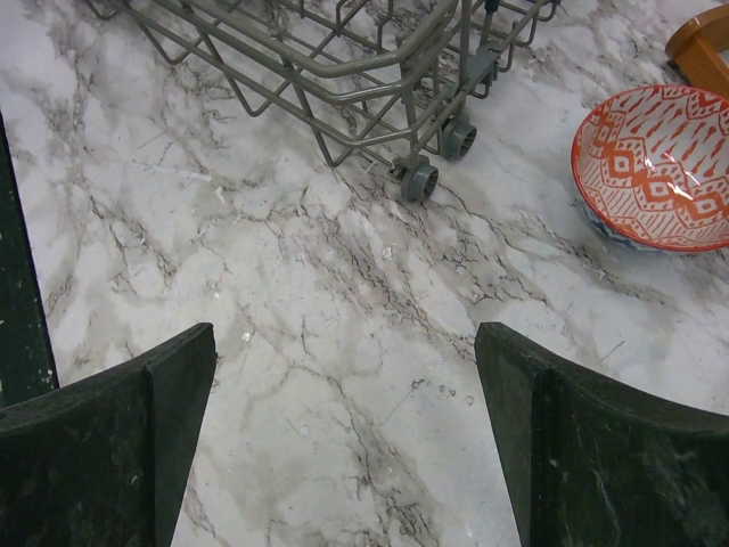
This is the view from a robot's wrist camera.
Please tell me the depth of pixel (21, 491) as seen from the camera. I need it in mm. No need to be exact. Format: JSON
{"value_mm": 64}
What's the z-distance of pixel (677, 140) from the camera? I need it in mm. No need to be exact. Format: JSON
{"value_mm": 308}
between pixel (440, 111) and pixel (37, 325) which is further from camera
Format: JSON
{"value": "pixel (37, 325)"}
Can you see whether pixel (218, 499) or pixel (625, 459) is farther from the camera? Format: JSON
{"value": "pixel (218, 499)"}
